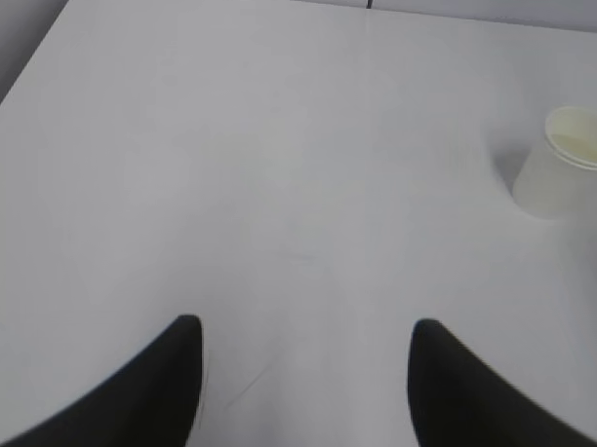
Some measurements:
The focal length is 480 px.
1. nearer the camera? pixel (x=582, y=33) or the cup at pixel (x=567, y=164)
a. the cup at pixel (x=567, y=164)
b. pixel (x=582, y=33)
a
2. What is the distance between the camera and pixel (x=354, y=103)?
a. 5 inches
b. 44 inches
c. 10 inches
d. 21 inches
d
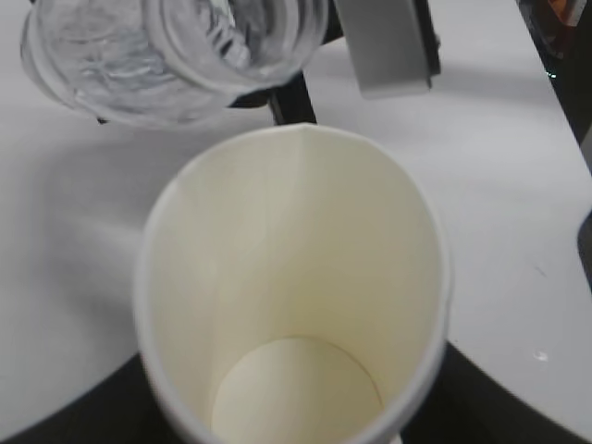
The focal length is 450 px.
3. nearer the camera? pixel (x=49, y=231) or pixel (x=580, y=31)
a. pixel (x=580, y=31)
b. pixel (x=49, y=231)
b
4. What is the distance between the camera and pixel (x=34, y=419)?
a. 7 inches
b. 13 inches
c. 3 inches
a
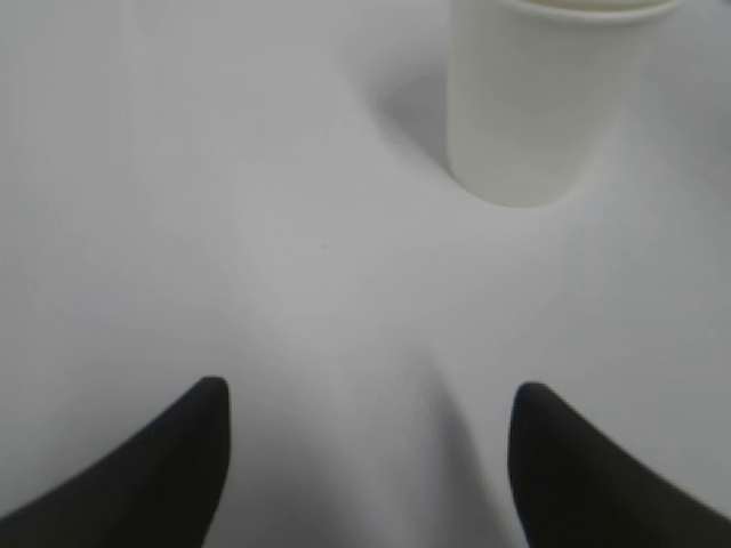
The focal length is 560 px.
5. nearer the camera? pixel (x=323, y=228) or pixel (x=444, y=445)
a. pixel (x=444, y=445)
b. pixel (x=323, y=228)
a
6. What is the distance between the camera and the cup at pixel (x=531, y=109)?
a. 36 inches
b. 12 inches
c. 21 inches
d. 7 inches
d
